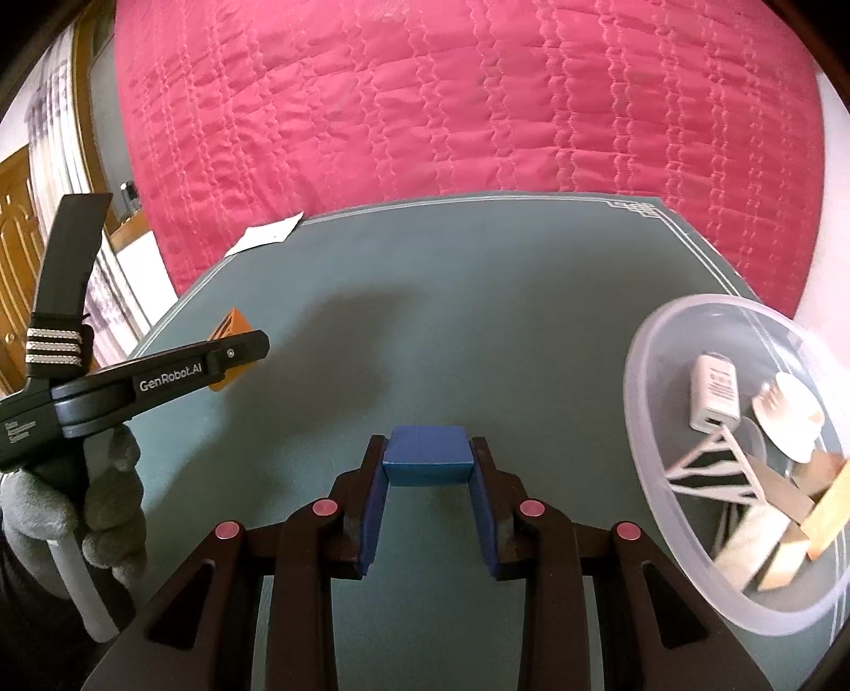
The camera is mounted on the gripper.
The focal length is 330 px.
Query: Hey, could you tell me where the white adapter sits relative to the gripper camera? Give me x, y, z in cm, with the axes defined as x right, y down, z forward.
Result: 14.9, 2.2, 12.5
